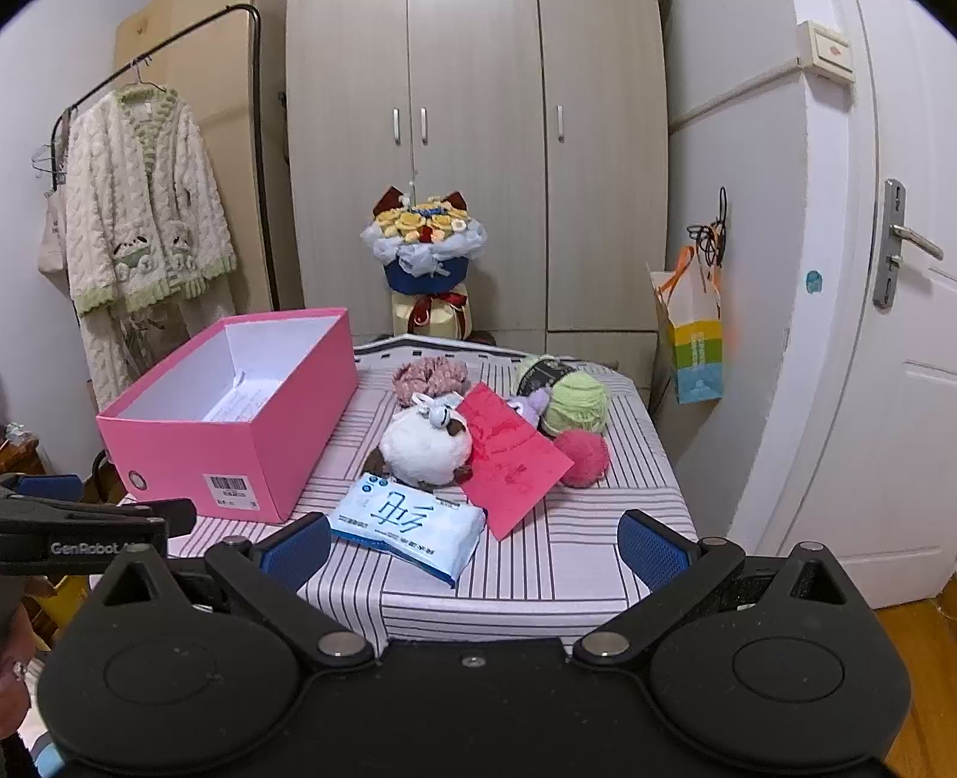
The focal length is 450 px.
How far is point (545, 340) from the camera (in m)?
1.301
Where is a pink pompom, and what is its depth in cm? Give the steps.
Location: (583, 447)
Endpoints: (578, 429), (588, 486)
Apparent size = √((588 − 578)² + (486 − 429)²) = 58 px
Real size ≈ 5.7 cm
Distance from the camera = focal length × real size ÷ apparent size = 450 × 5.7 ÷ 58 = 44.2 cm
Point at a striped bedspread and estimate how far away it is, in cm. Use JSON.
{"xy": [556, 579], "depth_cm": 32.5}
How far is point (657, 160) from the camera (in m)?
1.022
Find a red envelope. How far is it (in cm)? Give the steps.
Location: (516, 463)
Endpoints: (463, 490), (526, 422)
Apparent size = √((526 − 463)² + (490 − 422)²) = 93 px
Real size ≈ 8.9 cm
Distance from the camera = focal length × real size ÷ apparent size = 450 × 8.9 ÷ 93 = 43.1 cm
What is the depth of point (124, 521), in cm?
12.5
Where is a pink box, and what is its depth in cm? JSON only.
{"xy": [231, 458], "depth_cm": 33.5}
